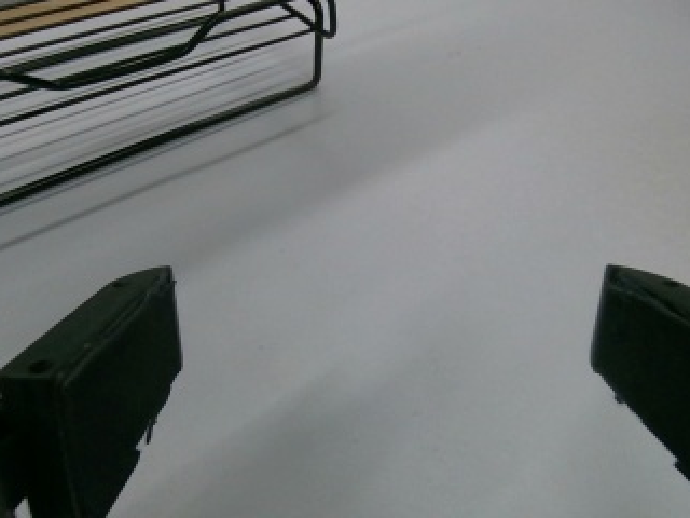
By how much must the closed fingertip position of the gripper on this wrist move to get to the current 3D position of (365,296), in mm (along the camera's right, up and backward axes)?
(0, -6, -52)

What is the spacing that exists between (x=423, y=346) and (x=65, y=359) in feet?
0.374

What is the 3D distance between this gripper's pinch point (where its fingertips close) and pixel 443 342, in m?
0.053

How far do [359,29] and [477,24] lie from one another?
8.0cm

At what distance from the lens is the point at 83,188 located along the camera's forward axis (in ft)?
0.646

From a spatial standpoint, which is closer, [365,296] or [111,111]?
[365,296]

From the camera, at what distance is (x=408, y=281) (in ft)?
0.561

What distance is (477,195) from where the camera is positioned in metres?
0.203

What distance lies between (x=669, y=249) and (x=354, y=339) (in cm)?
13.2

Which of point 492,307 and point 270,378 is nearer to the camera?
point 270,378

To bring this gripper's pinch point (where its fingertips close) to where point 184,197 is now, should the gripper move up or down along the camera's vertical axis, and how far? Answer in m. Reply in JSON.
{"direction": "up", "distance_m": 0.033}

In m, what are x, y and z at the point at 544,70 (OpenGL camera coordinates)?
(0.117, 0.111, -0.275)

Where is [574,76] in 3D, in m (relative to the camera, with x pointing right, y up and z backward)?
(0.133, 0.106, -0.273)

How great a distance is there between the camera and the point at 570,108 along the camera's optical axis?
0.250 meters

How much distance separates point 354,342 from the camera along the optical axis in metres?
0.154

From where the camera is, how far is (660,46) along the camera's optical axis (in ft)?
0.986

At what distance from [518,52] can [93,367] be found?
0.990ft

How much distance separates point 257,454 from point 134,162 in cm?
14.4

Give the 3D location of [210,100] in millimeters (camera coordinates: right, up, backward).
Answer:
(-71, 83, -244)

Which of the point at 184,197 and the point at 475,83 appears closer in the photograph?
the point at 184,197

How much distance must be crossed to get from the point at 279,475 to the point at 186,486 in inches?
0.97

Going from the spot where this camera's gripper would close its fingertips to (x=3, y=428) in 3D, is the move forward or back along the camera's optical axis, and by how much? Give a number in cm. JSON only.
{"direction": "back", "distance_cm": 5.6}

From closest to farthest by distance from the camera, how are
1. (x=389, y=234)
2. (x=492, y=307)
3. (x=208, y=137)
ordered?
1. (x=492, y=307)
2. (x=389, y=234)
3. (x=208, y=137)

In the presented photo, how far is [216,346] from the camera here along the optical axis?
151 millimetres

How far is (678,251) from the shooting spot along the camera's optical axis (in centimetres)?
18.5

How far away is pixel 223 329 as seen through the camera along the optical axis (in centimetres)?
15.5

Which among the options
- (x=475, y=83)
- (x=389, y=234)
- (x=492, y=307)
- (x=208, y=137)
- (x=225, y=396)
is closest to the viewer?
(x=225, y=396)
